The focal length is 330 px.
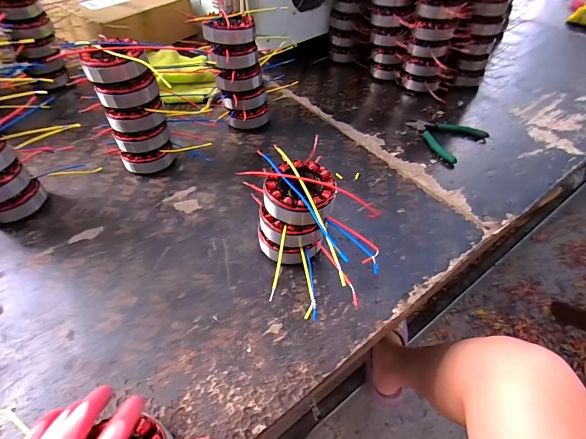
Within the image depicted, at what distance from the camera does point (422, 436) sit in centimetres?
78.4

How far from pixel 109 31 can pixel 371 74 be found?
0.649 metres

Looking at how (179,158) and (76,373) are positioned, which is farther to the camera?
(179,158)

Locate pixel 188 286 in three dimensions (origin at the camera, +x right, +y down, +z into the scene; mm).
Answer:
(-136, 87, 434)

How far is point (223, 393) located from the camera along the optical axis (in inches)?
13.67

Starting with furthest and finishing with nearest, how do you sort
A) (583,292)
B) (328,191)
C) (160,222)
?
(583,292) → (160,222) → (328,191)

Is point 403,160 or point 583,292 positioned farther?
point 583,292

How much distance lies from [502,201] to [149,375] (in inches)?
21.77

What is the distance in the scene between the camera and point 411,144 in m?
0.640

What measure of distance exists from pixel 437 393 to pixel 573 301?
0.861m

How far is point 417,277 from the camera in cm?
44.1

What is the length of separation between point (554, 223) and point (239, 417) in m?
1.361

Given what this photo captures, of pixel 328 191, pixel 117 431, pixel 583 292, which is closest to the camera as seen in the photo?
pixel 117 431

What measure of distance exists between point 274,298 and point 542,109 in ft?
2.428

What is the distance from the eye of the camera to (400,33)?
731mm

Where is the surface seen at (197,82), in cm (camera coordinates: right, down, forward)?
(-21.9, -31.4, 76.4)

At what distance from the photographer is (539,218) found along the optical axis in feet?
3.486

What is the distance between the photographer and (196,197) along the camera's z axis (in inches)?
21.46

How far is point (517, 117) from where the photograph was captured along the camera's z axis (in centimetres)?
71.8

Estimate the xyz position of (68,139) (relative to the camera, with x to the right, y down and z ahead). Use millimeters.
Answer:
(-448, -158, 665)

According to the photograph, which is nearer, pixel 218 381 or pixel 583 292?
pixel 218 381

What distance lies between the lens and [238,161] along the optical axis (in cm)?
59.9

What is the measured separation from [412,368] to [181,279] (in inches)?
14.99
